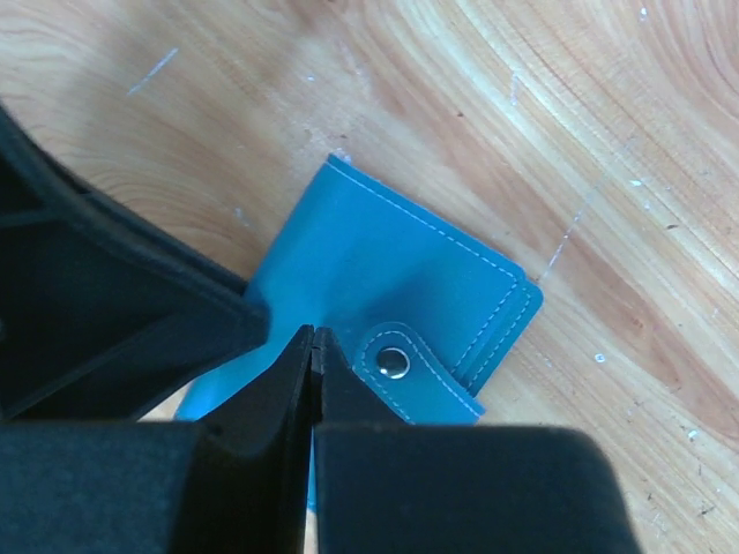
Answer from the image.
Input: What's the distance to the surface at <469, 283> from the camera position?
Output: 16 centimeters
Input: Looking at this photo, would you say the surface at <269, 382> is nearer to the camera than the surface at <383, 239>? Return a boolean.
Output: true
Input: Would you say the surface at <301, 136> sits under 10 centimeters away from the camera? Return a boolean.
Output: false
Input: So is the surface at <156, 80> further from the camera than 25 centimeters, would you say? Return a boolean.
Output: false
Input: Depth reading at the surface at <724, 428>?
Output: 17 centimeters
